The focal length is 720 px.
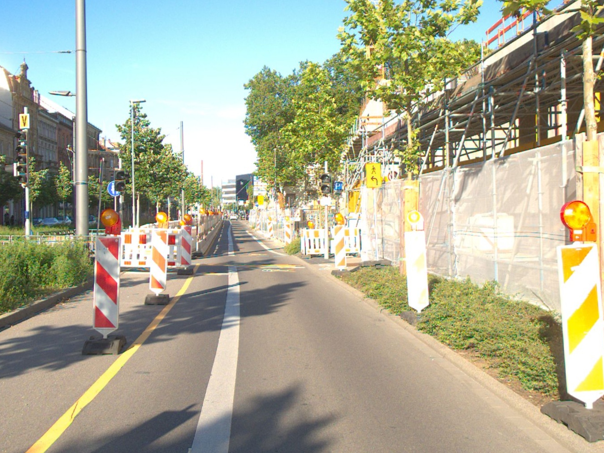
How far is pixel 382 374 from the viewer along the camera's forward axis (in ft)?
23.3

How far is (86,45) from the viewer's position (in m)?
19.3

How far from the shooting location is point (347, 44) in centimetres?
1544

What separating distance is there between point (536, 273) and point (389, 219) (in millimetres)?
9759

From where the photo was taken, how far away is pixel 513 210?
1073 centimetres

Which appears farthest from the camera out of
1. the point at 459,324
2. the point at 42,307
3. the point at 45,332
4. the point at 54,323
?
the point at 42,307

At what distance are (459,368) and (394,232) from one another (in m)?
12.6

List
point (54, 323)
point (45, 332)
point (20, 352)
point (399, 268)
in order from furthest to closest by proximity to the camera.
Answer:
1. point (399, 268)
2. point (54, 323)
3. point (45, 332)
4. point (20, 352)

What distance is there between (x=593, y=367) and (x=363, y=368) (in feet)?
8.49

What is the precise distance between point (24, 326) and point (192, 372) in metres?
3.94

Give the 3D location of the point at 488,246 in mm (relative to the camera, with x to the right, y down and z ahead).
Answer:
(3114, 312, 12192)

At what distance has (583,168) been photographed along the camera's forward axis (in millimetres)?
7417

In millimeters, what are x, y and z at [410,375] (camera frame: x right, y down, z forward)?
(1054, 1386, 7157)

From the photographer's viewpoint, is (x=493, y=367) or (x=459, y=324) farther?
(x=459, y=324)

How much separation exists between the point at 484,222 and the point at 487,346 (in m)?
4.60

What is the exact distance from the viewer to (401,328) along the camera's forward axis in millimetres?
10145

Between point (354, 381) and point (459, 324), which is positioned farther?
point (459, 324)

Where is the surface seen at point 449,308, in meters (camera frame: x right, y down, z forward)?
(2.00, 1.06, 9.95)

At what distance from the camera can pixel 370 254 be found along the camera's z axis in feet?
76.3

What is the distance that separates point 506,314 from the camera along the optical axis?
911 cm

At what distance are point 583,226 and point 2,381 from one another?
5831mm

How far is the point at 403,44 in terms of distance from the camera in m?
14.9

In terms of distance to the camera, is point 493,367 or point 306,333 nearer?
point 493,367
